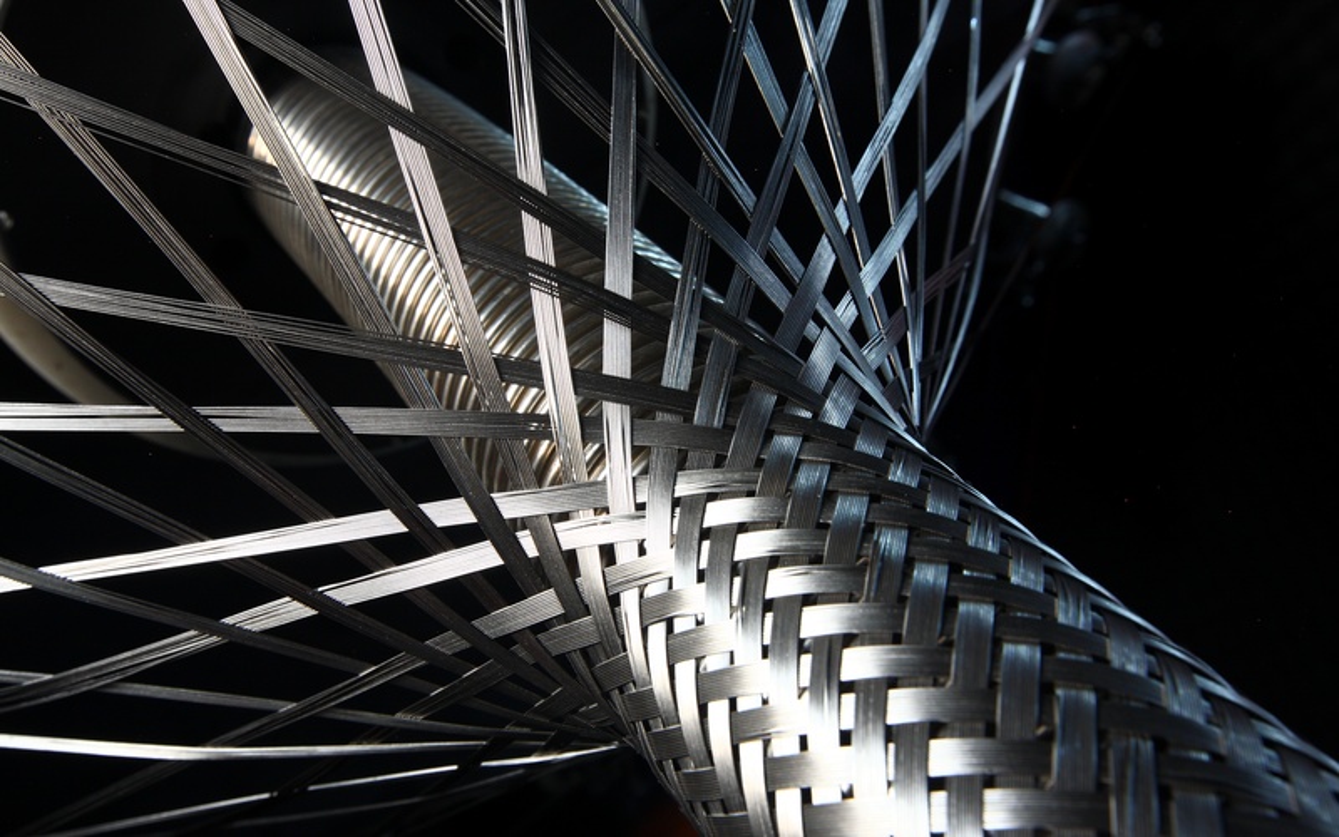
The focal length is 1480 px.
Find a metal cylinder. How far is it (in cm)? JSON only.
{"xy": [410, 265], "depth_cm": 30.5}
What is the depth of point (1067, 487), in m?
0.327
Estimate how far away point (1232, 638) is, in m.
0.301
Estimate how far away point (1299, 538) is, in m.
0.304
